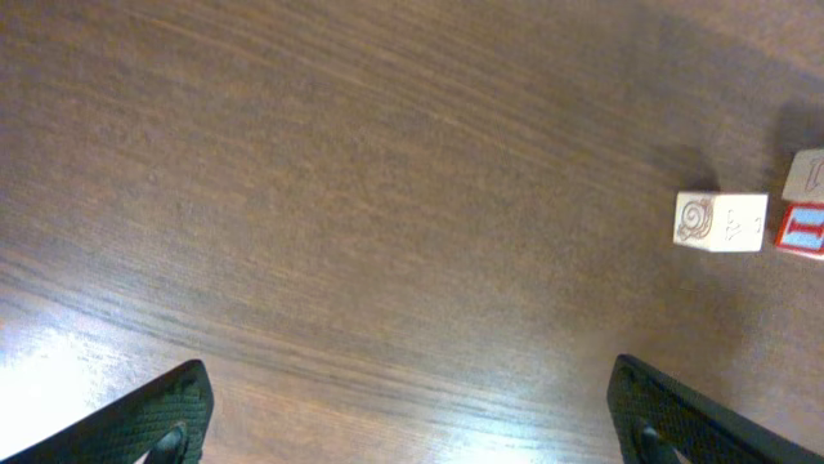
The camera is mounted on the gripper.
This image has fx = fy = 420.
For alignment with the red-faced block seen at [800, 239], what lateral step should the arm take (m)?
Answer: Right by 0.23 m
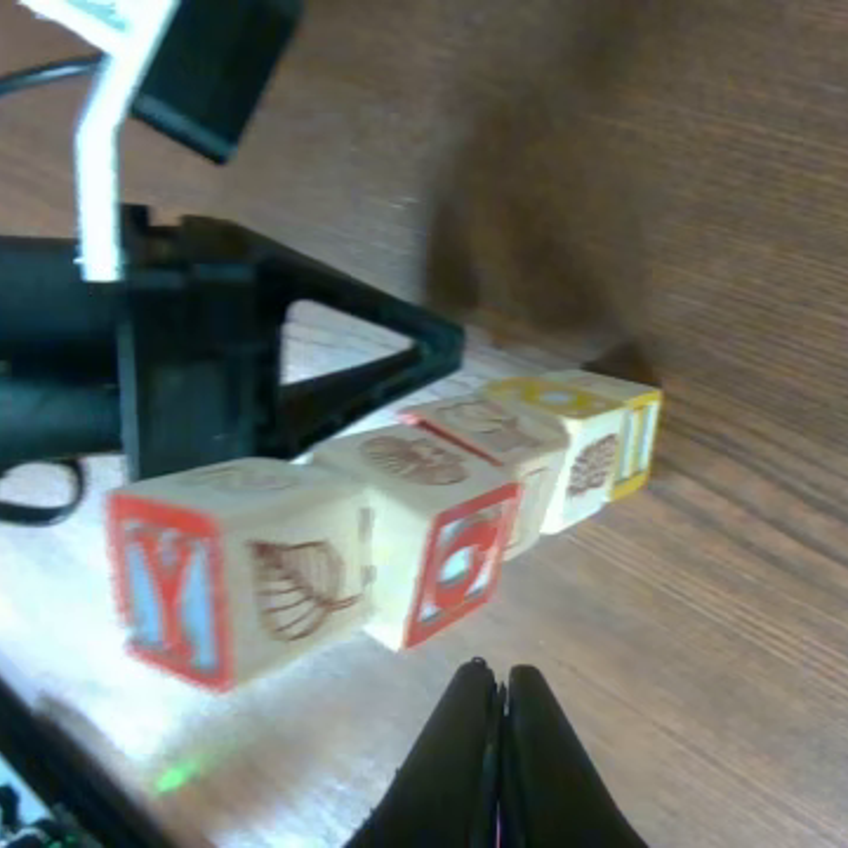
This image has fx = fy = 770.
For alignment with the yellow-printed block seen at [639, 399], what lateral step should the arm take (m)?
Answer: Right by 0.04 m
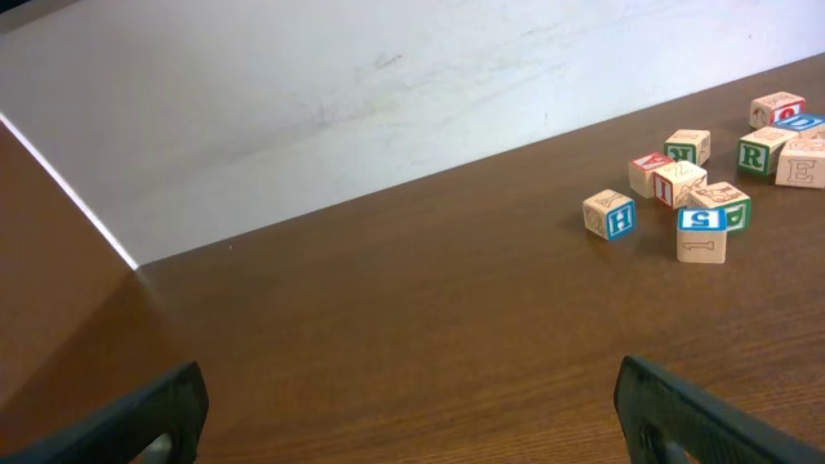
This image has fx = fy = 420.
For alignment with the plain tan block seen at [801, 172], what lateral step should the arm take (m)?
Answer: Right by 0.32 m
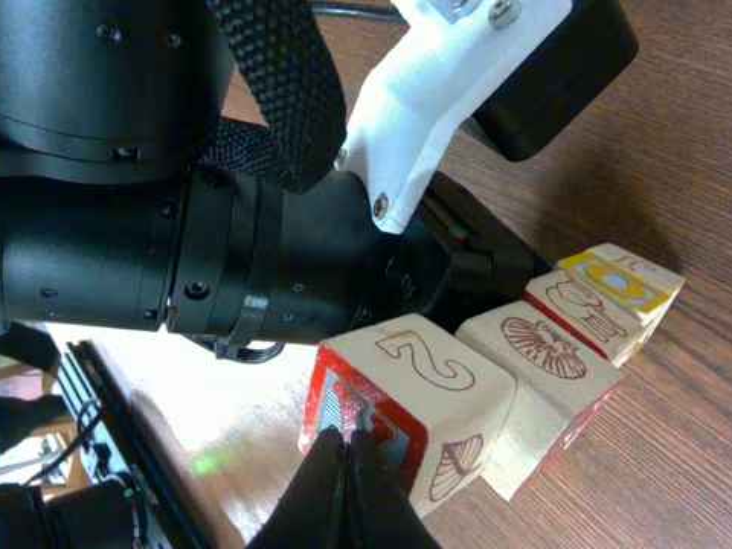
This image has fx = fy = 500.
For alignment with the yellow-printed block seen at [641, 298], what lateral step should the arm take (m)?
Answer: Right by 0.09 m
